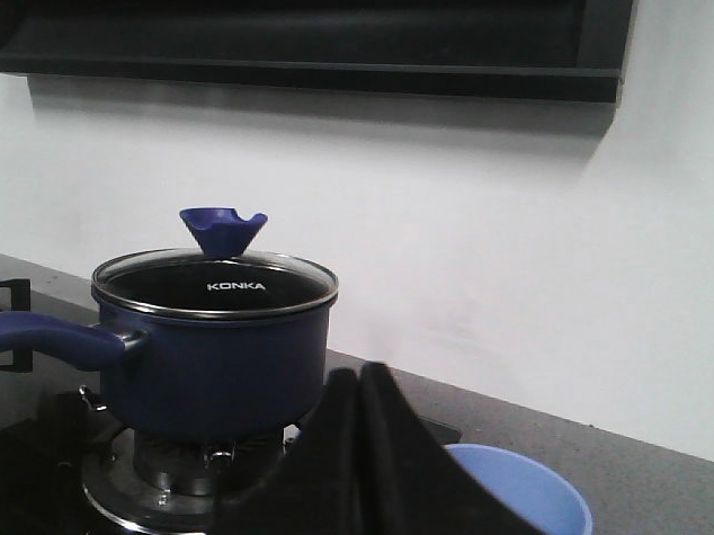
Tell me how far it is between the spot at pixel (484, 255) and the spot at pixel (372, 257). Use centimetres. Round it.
approx. 13 centimetres
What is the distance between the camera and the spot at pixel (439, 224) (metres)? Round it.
approx. 0.60 metres
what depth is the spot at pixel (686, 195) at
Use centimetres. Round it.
approx. 48 centimetres
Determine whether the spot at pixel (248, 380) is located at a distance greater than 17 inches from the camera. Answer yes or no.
no
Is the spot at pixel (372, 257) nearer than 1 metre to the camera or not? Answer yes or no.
yes
